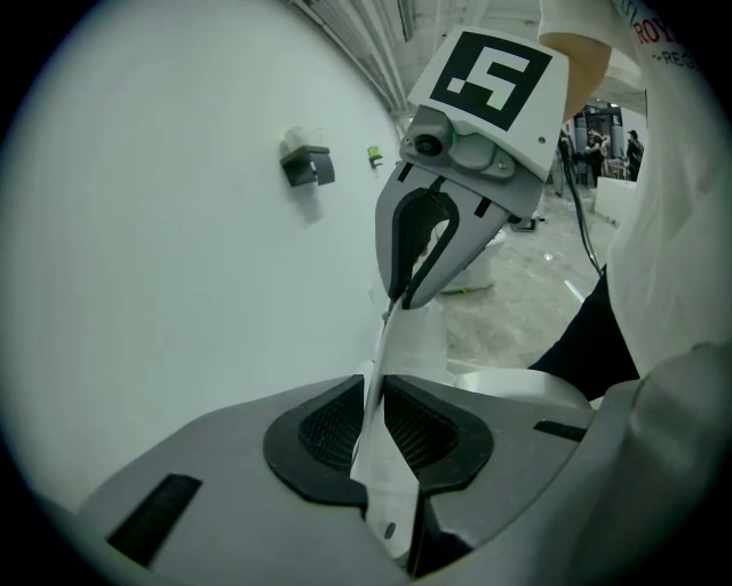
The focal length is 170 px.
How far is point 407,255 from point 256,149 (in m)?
0.572

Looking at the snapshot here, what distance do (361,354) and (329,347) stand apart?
28.4cm

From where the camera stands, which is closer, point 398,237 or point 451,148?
point 451,148

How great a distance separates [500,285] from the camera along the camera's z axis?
1.181 m

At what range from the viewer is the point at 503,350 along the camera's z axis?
0.800m

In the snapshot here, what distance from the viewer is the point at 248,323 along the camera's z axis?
1.161 feet

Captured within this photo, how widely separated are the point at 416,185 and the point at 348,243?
76.8cm

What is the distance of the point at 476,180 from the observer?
0.282 feet

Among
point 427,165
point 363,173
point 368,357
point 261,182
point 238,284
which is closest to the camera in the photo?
point 427,165

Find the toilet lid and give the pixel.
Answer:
(524, 387)

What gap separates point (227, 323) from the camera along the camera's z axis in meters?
0.305

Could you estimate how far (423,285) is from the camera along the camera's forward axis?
121 mm

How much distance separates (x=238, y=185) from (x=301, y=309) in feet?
1.275

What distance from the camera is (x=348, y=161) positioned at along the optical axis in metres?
0.931

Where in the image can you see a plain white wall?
(173, 287)

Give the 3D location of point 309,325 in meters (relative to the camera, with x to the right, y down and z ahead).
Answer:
(-0.199, 0.113, 0.543)

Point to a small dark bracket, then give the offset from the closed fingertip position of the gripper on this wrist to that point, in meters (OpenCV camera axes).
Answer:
(307, 164), offset (-0.215, -0.468, 0.366)

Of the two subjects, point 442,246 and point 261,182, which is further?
point 261,182

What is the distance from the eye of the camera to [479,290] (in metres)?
1.225

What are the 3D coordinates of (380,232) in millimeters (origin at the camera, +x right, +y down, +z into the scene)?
(8, -48, 138)
